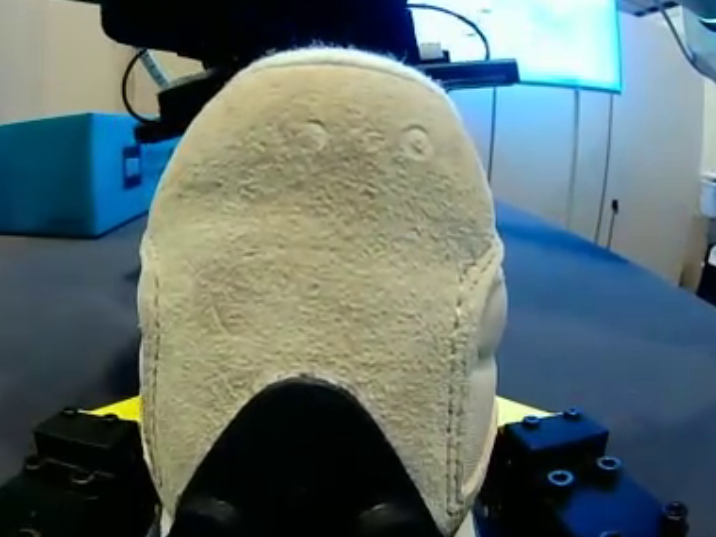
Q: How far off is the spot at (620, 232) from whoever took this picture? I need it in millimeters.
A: Approximately 2183 millimeters
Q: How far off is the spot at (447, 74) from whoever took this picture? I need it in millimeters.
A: Approximately 120 millimeters
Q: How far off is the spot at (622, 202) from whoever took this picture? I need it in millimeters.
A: Approximately 2125 millimeters
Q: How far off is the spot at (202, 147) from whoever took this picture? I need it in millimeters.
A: Approximately 59 millimeters
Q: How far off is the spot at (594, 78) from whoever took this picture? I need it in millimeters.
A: Approximately 1274 millimeters
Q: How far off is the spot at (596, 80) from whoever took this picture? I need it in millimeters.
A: Approximately 1271 millimeters
